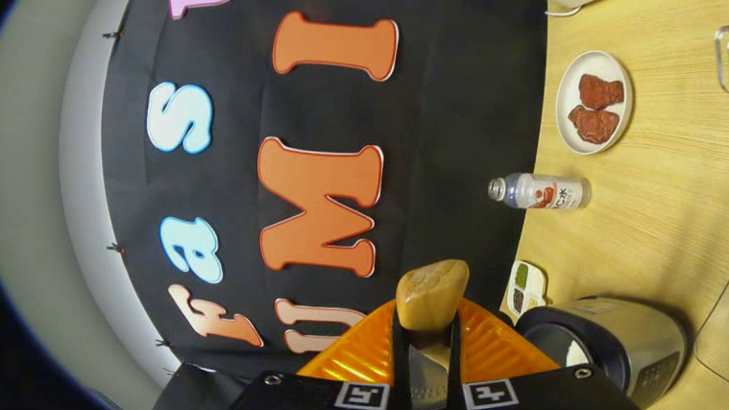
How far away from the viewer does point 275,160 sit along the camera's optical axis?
2.310 ft

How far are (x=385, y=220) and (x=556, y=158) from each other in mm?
439

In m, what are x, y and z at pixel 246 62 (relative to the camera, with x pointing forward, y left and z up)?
(0.637, 0.307, 0.372)

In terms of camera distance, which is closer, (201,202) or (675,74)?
(675,74)

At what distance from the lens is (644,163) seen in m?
0.317

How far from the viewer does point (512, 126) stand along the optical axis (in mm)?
658

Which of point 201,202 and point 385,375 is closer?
point 385,375

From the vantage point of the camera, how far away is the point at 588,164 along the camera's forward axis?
47.0 centimetres

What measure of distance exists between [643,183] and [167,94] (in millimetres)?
1077

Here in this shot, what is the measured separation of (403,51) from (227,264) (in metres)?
0.789

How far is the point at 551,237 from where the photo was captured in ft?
2.014

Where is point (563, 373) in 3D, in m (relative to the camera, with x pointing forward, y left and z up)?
(0.061, -0.051, -0.058)

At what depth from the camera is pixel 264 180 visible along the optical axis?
28.37 inches

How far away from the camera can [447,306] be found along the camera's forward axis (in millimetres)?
112

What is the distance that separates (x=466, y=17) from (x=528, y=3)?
7.72 inches

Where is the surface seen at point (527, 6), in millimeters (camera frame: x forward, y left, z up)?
(544, -398, 573)

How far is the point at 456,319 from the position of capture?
0.384 feet

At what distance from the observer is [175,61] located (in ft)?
2.102

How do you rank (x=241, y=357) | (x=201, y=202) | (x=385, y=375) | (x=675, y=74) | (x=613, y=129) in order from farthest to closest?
1. (x=241, y=357)
2. (x=201, y=202)
3. (x=613, y=129)
4. (x=675, y=74)
5. (x=385, y=375)

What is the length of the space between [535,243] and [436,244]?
0.848ft

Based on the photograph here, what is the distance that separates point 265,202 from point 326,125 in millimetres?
261

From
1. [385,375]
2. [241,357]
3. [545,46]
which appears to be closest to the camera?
[385,375]
